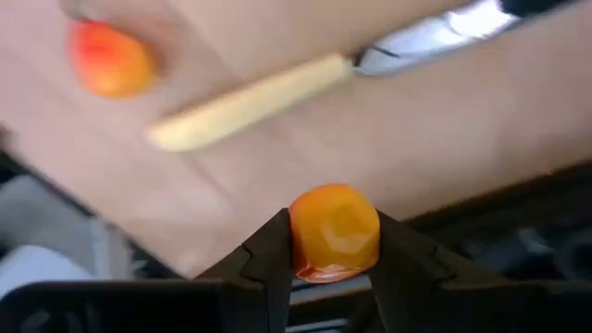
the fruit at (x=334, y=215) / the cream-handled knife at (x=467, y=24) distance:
7.8 centimetres
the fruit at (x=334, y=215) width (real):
2.4 centimetres
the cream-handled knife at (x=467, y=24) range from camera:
9.8 centimetres
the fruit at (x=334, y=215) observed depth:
8.2 centimetres
